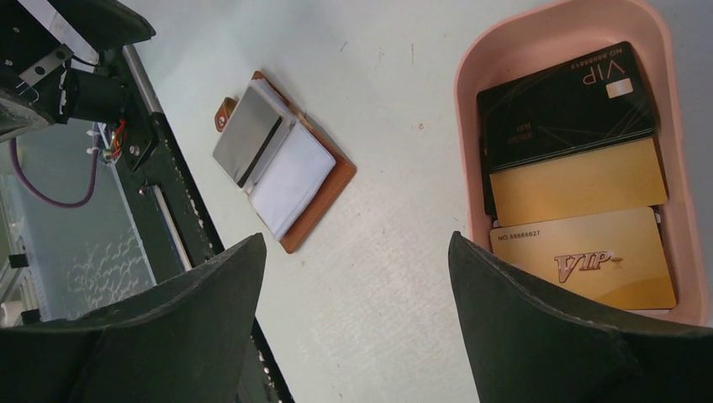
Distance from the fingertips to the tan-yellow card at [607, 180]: 6 inches.
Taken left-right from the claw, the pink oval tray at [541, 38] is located 4 inches right.
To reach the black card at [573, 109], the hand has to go right.
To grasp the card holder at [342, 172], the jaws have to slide left.
